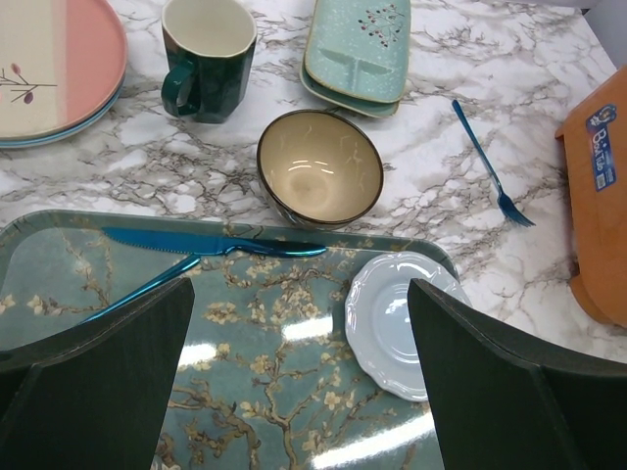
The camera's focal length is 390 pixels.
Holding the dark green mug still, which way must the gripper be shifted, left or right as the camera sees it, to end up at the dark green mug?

Left

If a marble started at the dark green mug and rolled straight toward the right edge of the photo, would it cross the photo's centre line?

Yes

